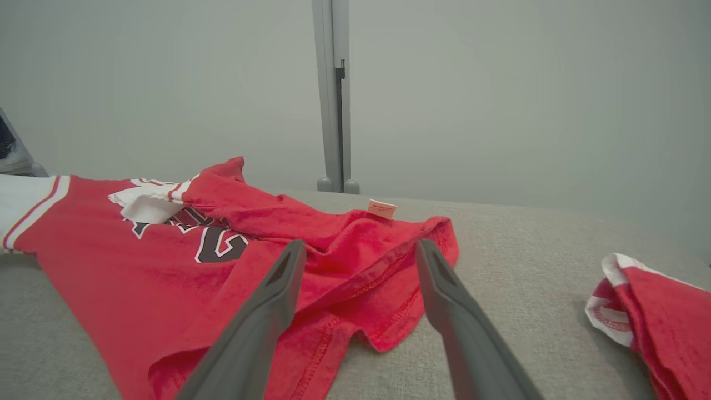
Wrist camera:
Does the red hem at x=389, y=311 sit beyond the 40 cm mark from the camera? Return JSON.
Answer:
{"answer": false}
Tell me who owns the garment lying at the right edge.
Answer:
I can't tell from the photo who owns that garment.
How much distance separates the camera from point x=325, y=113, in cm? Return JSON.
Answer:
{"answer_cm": 61.3}
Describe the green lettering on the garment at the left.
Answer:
The lettering on that garment is black with a pale outline, not green.
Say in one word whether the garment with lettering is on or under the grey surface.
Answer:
On
